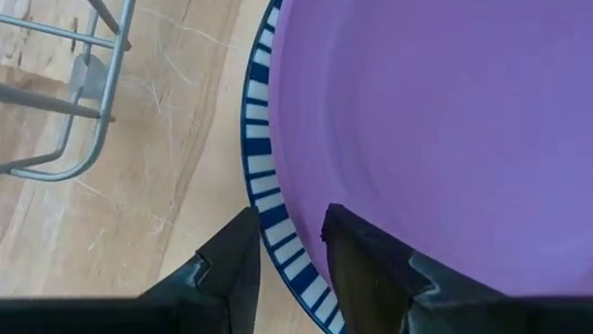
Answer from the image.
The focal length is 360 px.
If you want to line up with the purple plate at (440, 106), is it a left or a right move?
right
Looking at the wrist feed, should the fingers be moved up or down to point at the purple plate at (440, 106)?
up
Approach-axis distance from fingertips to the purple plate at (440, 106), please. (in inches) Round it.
2
